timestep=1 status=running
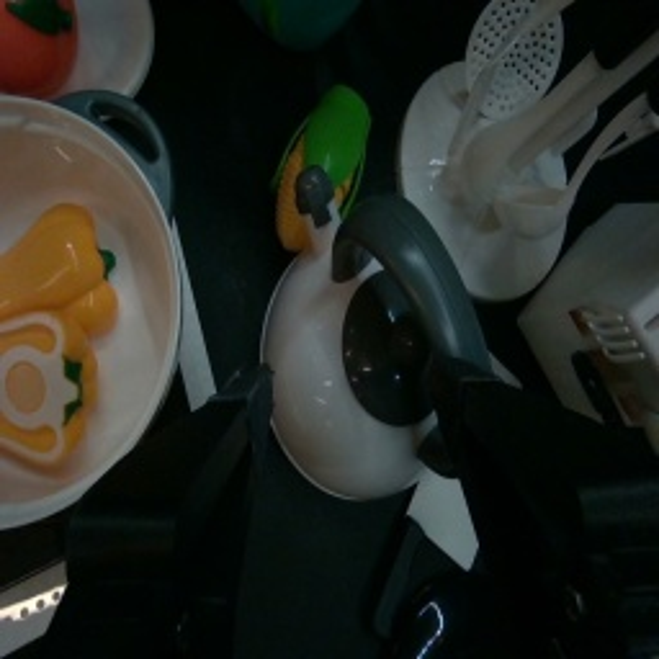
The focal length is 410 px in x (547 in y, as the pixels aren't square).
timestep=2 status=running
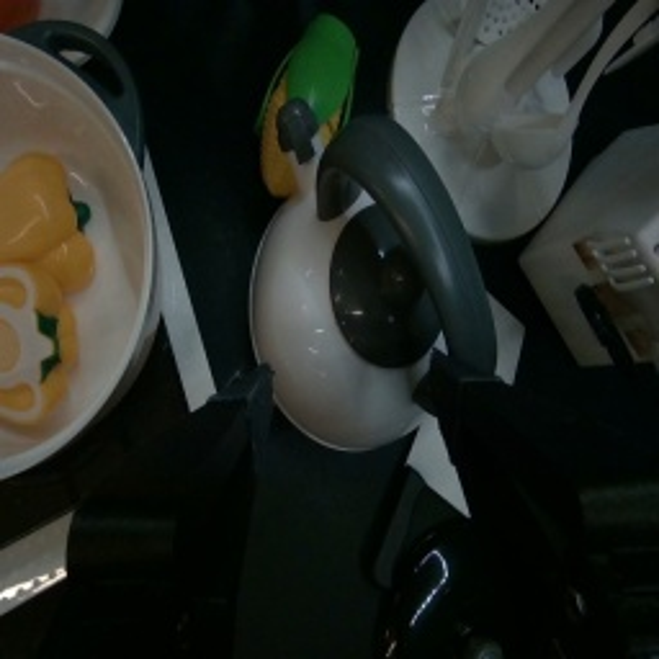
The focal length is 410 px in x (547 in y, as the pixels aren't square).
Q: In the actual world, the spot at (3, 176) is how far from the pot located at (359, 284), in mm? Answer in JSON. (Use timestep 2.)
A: {"value_mm": 159}
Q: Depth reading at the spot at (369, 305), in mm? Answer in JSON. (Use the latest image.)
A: {"value_mm": 185}
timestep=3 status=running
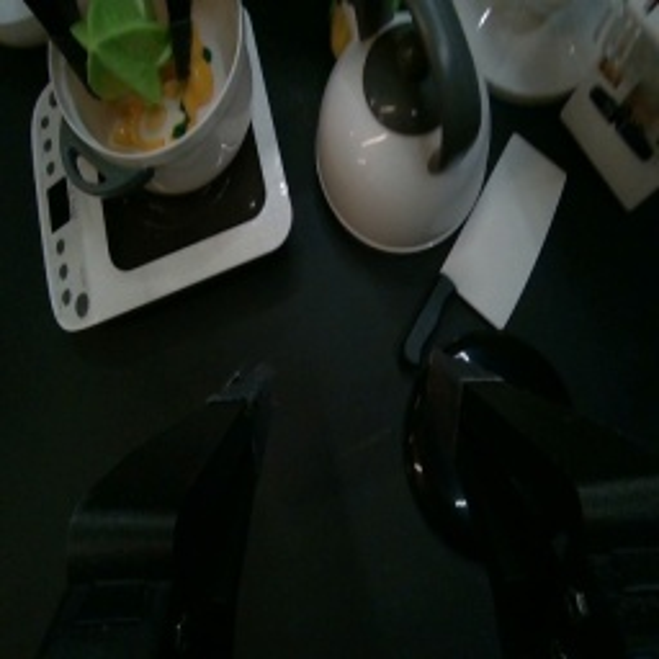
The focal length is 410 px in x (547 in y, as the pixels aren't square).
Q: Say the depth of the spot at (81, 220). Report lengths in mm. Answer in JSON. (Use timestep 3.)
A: {"value_mm": 281}
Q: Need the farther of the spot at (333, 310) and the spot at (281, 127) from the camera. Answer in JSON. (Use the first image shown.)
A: {"value": "spot at (281, 127)"}
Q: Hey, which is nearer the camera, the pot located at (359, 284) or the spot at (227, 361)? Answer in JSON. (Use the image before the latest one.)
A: {"value": "pot located at (359, 284)"}
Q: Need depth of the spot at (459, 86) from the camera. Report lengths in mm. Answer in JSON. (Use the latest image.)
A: {"value_mm": 198}
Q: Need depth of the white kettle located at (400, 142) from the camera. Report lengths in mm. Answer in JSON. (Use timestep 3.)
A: {"value_mm": 245}
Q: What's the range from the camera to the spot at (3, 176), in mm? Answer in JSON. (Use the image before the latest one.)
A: {"value_mm": 174}
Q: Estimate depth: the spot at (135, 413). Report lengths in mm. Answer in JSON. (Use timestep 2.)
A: {"value_mm": 204}
